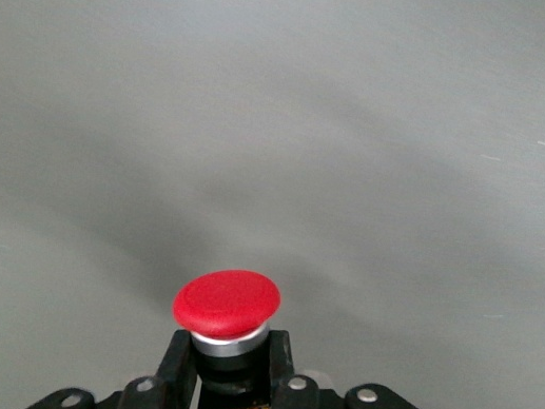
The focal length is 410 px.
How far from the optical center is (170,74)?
203mm

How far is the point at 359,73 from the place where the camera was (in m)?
0.20

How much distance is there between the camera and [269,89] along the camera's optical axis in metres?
0.20

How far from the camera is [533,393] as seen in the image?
246 mm

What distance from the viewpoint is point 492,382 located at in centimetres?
24.5

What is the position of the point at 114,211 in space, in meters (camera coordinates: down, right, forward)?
(0.004, -0.091, 0.232)

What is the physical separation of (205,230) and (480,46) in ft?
0.53

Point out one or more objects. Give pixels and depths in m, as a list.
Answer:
- red-capped button (227, 304): 0.140 m

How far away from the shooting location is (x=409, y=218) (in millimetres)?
217

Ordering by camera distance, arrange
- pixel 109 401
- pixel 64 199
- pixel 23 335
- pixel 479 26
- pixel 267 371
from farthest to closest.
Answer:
pixel 23 335, pixel 64 199, pixel 479 26, pixel 267 371, pixel 109 401

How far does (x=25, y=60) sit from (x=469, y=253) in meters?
0.25

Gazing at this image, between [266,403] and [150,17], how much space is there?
178 millimetres

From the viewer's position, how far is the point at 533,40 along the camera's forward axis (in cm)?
18.4

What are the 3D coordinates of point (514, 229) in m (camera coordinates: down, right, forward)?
(0.013, 0.125, 0.213)

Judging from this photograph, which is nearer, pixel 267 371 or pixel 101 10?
pixel 267 371

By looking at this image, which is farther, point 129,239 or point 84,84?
point 129,239

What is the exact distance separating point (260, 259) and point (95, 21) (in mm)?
149

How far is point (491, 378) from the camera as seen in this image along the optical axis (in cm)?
24.5
